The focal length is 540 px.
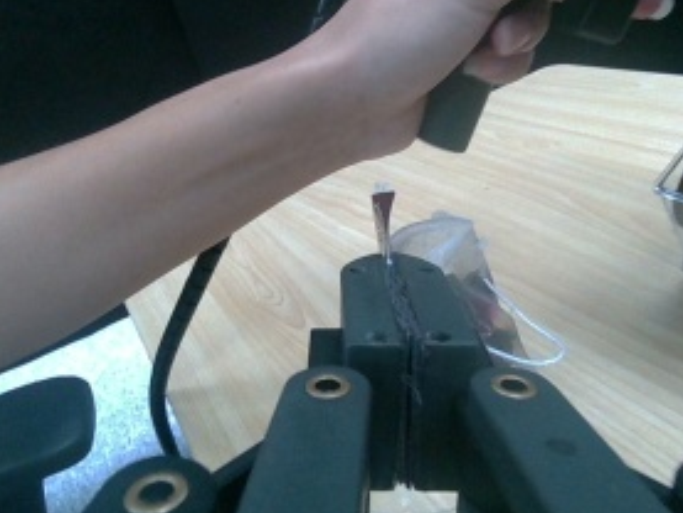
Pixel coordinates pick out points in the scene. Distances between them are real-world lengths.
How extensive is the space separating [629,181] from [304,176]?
313 mm

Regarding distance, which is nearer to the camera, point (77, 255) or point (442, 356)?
point (442, 356)

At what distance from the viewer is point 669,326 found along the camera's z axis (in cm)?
29.2

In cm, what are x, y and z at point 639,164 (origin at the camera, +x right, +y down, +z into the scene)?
(24.5, -7.6, 44.1)

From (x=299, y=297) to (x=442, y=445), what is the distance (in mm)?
324

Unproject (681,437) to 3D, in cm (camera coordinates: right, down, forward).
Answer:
(15.3, 8.1, 23.7)

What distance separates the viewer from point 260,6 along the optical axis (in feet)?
3.859

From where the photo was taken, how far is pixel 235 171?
21.7 centimetres

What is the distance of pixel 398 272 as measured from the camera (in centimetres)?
11.4

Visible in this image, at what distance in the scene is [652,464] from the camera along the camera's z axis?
0.231 meters

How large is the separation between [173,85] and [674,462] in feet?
3.829

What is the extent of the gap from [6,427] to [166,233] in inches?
10.49

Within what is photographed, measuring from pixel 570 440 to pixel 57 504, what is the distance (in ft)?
4.181

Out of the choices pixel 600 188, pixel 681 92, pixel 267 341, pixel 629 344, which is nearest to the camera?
pixel 629 344

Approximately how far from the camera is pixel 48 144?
1.081 meters

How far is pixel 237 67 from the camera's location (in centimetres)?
121.3

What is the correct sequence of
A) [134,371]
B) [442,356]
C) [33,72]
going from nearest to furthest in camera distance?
[442,356] < [33,72] < [134,371]

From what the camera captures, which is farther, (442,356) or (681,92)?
(681,92)

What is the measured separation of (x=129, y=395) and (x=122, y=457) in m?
0.179

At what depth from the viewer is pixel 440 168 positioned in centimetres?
52.3

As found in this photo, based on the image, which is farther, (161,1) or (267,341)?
(161,1)

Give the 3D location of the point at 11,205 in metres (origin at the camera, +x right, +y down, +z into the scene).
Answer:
(-0.136, -0.021, 0.220)

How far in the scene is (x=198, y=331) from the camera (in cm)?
39.8
